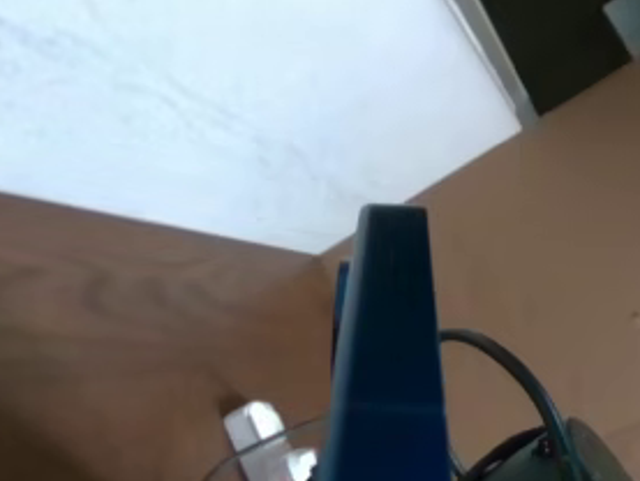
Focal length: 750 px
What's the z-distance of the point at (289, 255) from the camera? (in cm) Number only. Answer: 106.7
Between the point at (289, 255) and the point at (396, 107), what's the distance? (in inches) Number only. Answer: 13.7
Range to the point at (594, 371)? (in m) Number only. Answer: 0.941
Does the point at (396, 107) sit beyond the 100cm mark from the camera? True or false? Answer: false
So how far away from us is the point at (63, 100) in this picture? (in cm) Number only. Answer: 52.5
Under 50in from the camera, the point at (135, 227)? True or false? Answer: true
